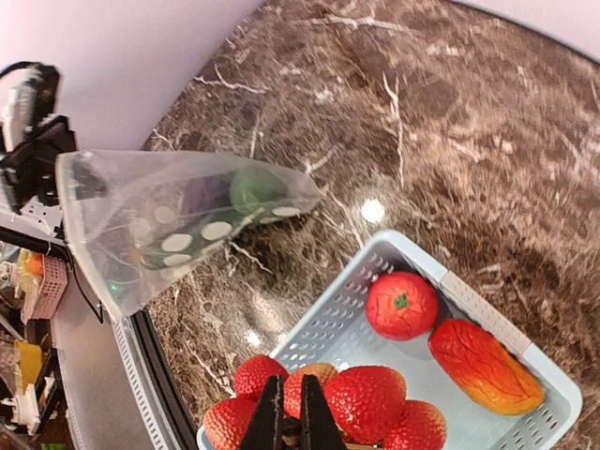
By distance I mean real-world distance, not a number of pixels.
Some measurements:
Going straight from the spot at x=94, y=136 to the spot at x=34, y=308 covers fifty-six centimetres.
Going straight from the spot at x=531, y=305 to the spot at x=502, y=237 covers seven centimetres.
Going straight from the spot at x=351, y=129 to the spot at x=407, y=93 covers nine centimetres.
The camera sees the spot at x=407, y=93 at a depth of thirty-six centimetres.
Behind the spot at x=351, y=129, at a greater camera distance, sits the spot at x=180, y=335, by six centimetres.
